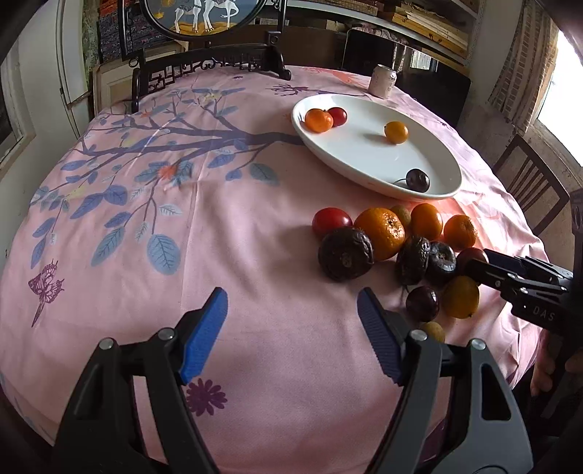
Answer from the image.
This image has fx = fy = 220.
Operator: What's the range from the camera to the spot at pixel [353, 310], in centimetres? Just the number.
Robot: 15.3
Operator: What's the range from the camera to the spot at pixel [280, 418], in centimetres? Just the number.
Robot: 10.0
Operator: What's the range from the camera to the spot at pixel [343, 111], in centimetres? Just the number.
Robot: 28.9
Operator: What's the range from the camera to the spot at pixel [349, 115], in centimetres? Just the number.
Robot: 33.5
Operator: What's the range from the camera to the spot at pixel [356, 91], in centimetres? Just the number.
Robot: 48.0
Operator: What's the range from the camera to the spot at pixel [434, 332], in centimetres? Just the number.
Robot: 12.5
